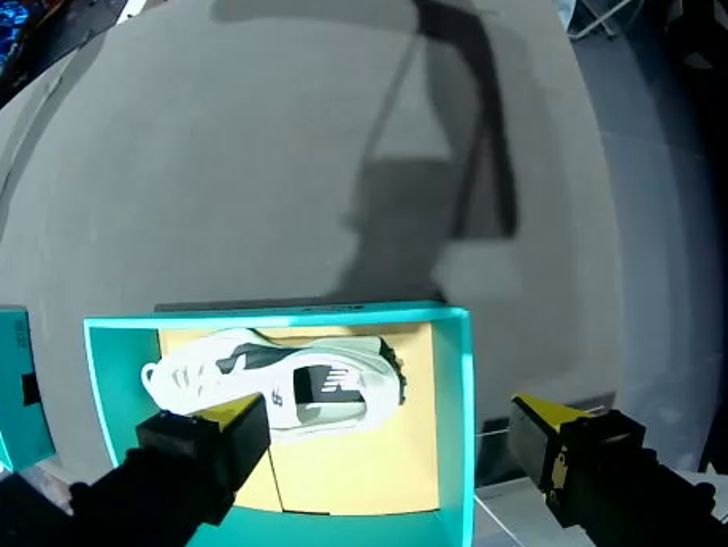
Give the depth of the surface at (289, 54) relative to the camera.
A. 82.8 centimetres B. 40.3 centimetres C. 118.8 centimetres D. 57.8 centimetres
B. 40.3 centimetres
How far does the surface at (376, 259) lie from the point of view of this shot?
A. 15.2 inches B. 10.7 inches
A. 15.2 inches
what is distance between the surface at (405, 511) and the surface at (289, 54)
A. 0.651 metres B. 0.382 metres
A. 0.651 metres
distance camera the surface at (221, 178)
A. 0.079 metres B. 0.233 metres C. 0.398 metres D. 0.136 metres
C. 0.398 metres
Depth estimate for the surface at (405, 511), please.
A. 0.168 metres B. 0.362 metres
B. 0.362 metres
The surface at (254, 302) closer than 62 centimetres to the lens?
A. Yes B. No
A. Yes
